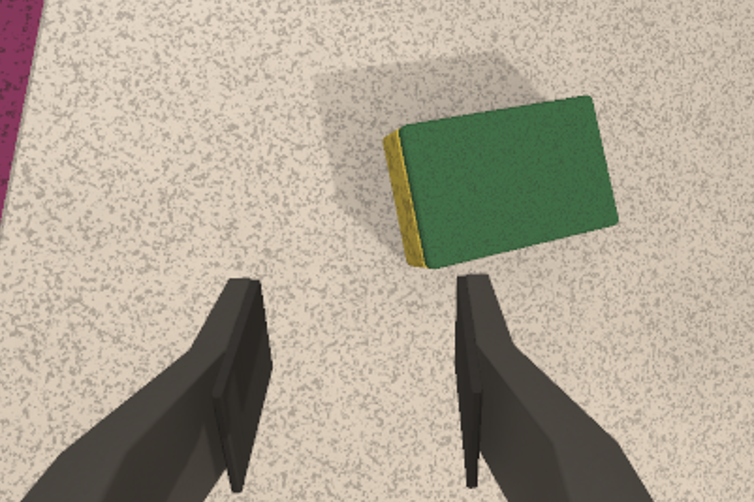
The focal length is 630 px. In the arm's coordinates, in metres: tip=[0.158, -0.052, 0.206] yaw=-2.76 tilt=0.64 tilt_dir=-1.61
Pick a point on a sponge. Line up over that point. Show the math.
Sponge: at (499, 181)
Going straight down, the gripper lands at: (284, 278)
Gap right in the picture ≈ 0.087 m
Gap up in the picture ≈ 0.040 m
Picture right, in the arm's axes = (cos(yaw), sin(yaw)) = (cos(-2.76), sin(-2.76)) = (-0.928, -0.372)
Picture up, in the arm's axes = (-sin(yaw), cos(yaw)) = (0.372, -0.928)
Move = gap right × picture right + gap up × picture up = 0.087 × (-0.928, -0.372) + 0.040 × (0.372, -0.928) = (-0.066, -0.069) m
Target = tip + move = (0.158, -0.052) + (-0.066, -0.069) = (0.092, -0.121) m
Distance to move = √((-0.066)² + (-0.069)²) = 0.095 m
Already lined up (within 0.02 m)? 0.095 ≥ 0.02, so no
